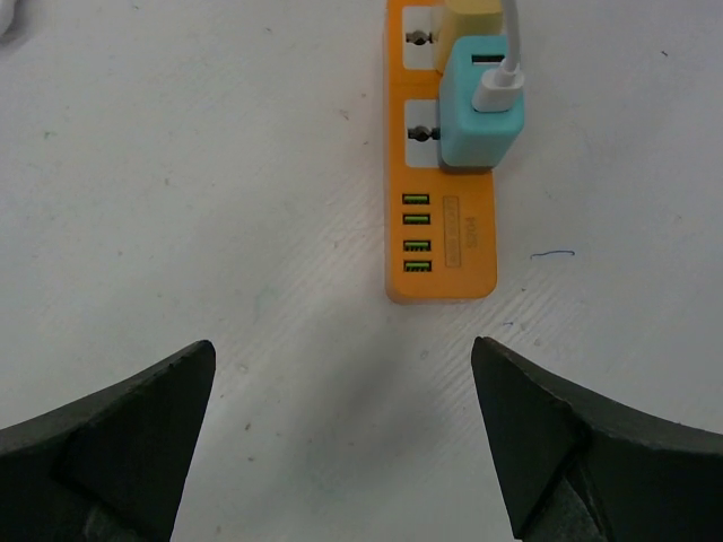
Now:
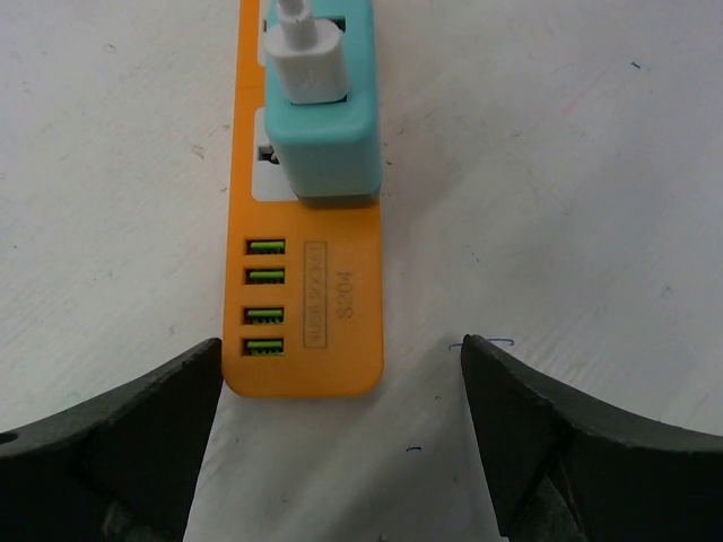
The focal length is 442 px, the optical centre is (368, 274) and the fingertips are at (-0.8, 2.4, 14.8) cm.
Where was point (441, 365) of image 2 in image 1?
[525, 268]
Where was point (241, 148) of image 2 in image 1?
[395, 128]
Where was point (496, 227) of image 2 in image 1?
[562, 173]
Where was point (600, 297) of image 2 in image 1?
[633, 223]
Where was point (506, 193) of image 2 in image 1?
[569, 149]
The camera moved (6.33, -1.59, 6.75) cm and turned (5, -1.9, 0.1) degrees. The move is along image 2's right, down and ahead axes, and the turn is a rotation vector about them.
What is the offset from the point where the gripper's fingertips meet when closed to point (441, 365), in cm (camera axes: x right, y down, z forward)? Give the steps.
In image 1: (525, 268)
Lens distortion: small
With the camera's turn undone = (525, 268) rotated by (-5, 1.9, -0.1) degrees = (542, 307)
Parallax in x = 542 − 441 = 101 px
Pixels from centre = 542 − 368 = 174 px
Depth = (focal length × move right − pixels from centre × move ahead) / parallax = (442 × 6.33 − 174 × 6.75) / 101 = (2797.86 − 1174.5) / 101 = 1623.36 / 101 = 16.1 cm
Right of the camera = (x − centre x) × depth / focal length = (441 − 368) × 16.1 / 442 = 2.7 cm
Down from the camera = (y − centre y) × depth / focal length = (365 − 274) × 16.1 / 442 = 3.3 cm
From the fingertips = (right, down, depth) − fingertips = (2.7, 3.3, 16.1) − (-0.8, 2.4, 14.8) = (3.5, 0.9, 1.3) cm
Between the fingers? maybe
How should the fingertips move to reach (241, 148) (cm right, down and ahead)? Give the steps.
In image 1: (395, 128)
Lens distortion: small
With the camera's turn undone = (395, 128) rotated by (-5, 1.9, -0.1) degrees = (409, 169)
Parallax in x = 409 − 241 = 168 px
Pixels from centre = 409 − 368 = 41 px
Depth = (focal length × move right − pixels from centre × move ahead) / parallax = (442 × 6.33 − 41 × 6.75) / 168 = (2797.86 − 276.75) / 168 = 2521.11 / 168 = 15.0 cm
Right of the camera = (x − centre x) × depth / focal length = (241 − 368) × 15.0 / 442 = -4.3 cm
Down from the camera = (y − centre y) × depth / focal length = (148 − 274) × 15.0 / 442 = -4.3 cm
From the fingertips = (right, down, depth) − fingertips = (-4.3, -4.3, 15.0) − (-0.8, 2.4, 14.8) = (-3.5, -6.7, 0.2) cm
Between the fingers? no
